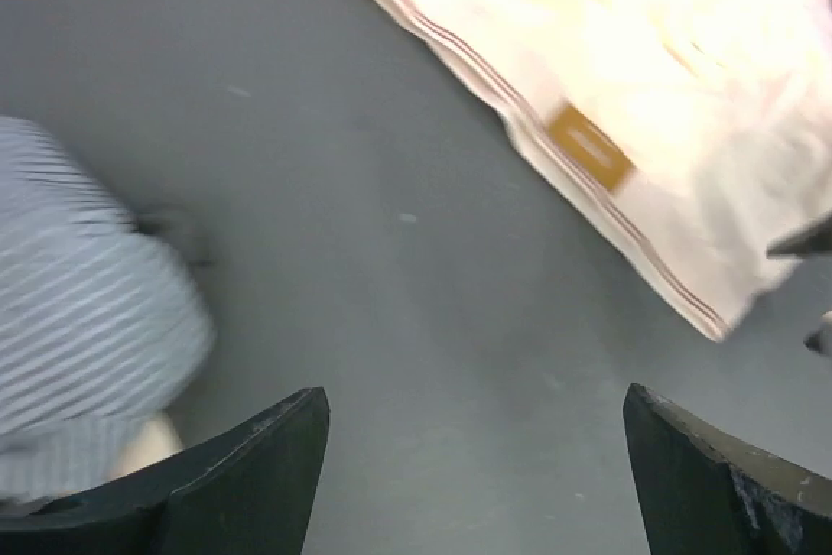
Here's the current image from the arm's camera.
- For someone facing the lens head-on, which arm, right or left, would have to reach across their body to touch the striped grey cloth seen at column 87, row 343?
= left
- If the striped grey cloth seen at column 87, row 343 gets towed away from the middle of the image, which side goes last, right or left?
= right
